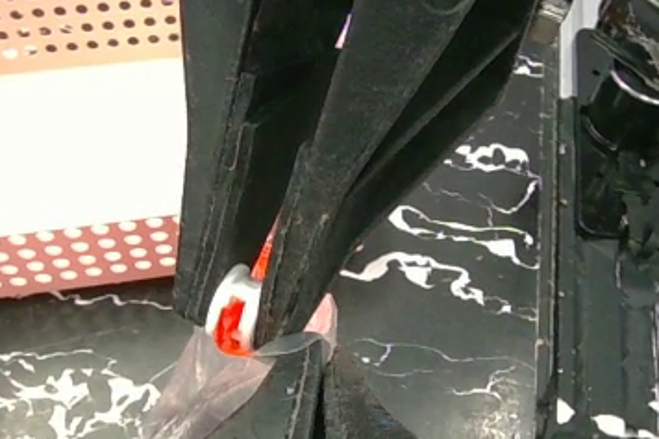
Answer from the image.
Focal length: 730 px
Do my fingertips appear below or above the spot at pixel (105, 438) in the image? above
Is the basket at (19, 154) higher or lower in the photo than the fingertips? higher
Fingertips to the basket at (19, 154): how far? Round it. 42 cm
